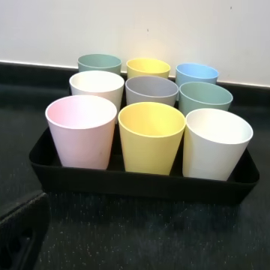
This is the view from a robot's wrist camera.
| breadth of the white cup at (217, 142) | 65 mm. |
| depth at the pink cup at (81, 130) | 241 mm. |
